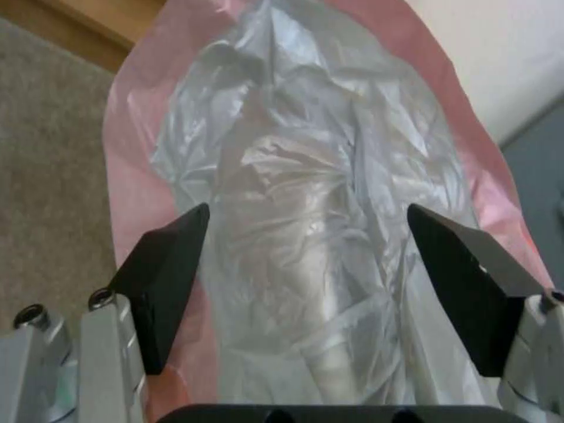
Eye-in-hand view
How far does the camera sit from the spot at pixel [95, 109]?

404 mm

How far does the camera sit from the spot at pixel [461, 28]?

708 mm

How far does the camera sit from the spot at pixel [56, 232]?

332 mm

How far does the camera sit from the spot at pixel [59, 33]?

396 mm

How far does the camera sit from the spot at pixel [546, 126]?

848 mm

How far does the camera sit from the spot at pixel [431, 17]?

684 mm

